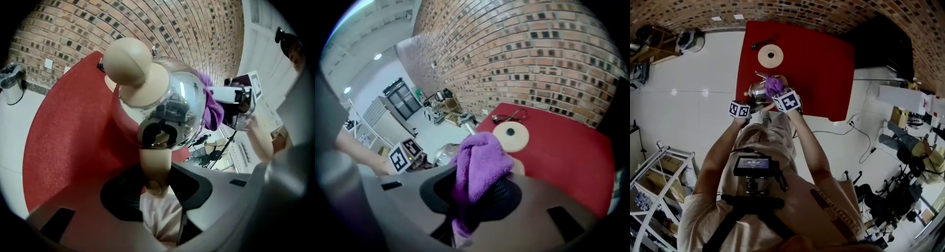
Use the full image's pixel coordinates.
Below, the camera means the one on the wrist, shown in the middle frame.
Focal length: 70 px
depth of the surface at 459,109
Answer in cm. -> Around 167.2 centimeters
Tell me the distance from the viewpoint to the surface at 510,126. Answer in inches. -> Around 12.8 inches
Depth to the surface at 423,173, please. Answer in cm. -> Around 5.9 centimeters
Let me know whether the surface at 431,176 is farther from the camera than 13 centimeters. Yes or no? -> No
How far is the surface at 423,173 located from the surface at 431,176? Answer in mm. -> Around 10 millimeters
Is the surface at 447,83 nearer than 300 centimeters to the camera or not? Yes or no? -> Yes
